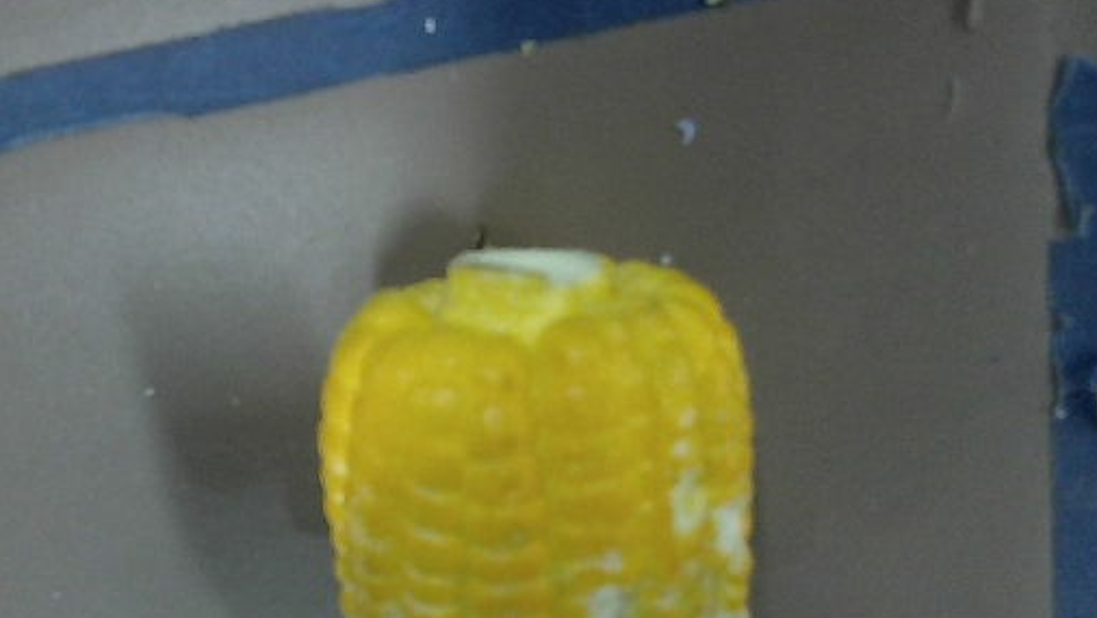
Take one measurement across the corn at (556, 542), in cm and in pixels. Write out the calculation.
Real size ≈ 4.7 cm
Edge pixels: (334, 542), (746, 542)
Size in the image = 746 - 334 = 412 px
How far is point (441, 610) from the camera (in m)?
0.11
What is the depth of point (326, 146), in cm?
13.5
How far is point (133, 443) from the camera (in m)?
0.15
